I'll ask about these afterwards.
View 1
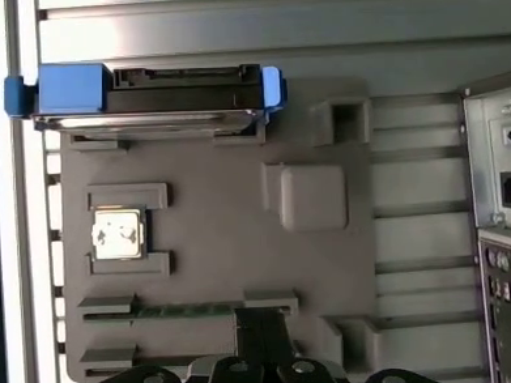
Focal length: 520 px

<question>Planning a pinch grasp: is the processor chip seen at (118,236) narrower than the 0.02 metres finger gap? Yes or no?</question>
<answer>No</answer>
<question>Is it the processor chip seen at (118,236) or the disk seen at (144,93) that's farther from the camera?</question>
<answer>processor chip</answer>
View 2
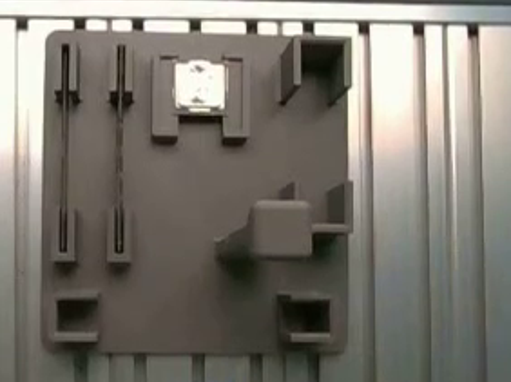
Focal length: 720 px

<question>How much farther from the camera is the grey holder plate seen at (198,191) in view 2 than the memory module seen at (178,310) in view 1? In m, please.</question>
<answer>0.134</answer>
